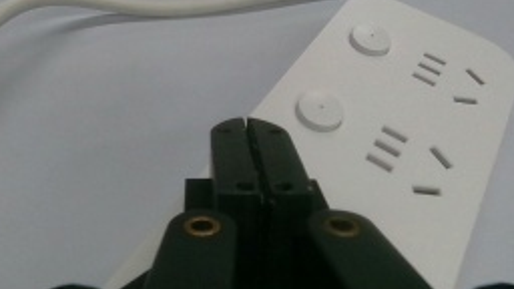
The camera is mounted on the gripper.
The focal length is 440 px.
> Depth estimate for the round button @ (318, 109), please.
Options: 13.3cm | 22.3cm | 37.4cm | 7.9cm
13.3cm
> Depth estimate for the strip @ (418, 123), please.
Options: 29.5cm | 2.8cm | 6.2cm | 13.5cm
13.5cm
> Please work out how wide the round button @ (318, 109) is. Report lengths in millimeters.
15mm
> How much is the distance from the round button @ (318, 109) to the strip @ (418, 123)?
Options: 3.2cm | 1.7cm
3.2cm
